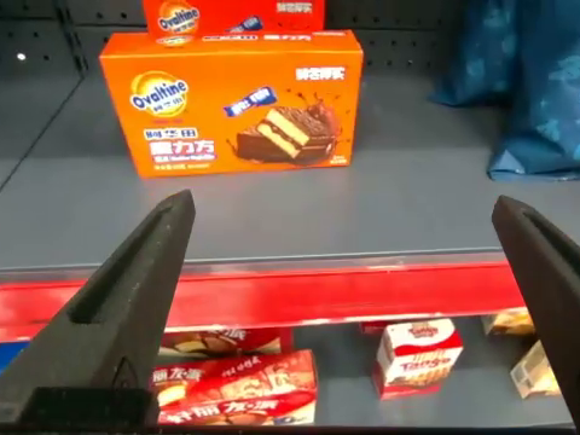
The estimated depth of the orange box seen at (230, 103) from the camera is 29.2 cm.
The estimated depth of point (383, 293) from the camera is 27.2 cm.
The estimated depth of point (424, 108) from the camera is 43.0 cm.
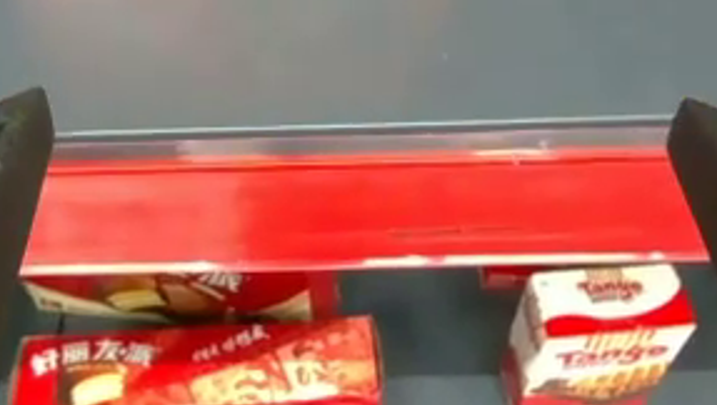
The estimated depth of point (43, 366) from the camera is 53.9 cm.
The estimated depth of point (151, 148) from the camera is 25.8 cm.
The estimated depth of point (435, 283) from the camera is 69.5 cm.
